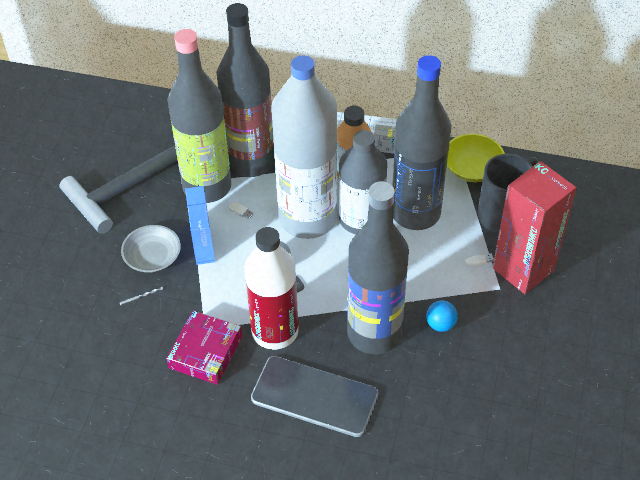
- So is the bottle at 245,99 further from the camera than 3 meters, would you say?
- no
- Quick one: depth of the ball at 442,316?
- around 1.49 meters
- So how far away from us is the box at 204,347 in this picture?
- around 1.48 meters
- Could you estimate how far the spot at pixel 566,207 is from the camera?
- around 1.45 meters
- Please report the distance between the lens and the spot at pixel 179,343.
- around 1.48 meters
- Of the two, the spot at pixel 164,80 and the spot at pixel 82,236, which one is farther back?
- the spot at pixel 164,80
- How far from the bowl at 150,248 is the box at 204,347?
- around 0.21 meters
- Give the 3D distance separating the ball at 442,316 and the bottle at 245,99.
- around 0.42 meters
